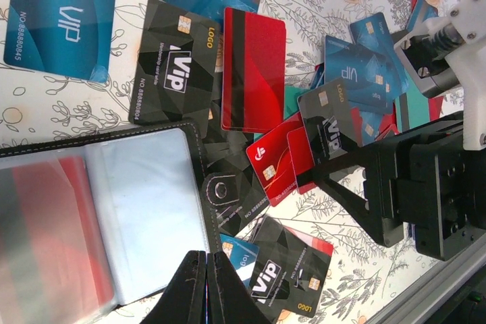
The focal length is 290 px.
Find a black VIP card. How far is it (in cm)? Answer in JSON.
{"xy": [180, 37], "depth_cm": 19.8}
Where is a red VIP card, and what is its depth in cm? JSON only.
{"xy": [255, 33], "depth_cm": 22.3}
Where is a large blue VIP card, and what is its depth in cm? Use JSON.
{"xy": [59, 30], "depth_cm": 16.7}
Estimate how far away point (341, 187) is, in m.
0.216
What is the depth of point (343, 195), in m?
0.211
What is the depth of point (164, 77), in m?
0.192
